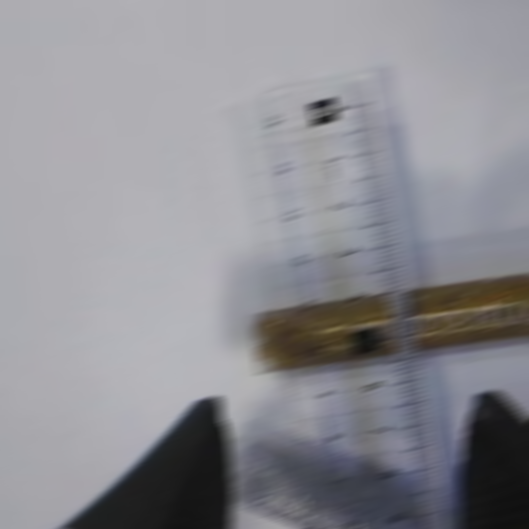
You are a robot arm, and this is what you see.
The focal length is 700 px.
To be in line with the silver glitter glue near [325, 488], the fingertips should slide 0.3 cm left.
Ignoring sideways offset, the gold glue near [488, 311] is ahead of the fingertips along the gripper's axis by 3.3 cm.
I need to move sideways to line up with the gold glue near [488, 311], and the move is 3.3 cm right.
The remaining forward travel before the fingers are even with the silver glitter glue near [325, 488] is 2.4 cm.
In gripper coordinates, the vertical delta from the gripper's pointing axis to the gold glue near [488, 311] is 0.2 cm up.
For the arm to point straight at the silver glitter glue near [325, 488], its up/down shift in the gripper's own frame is 3.8 cm down.
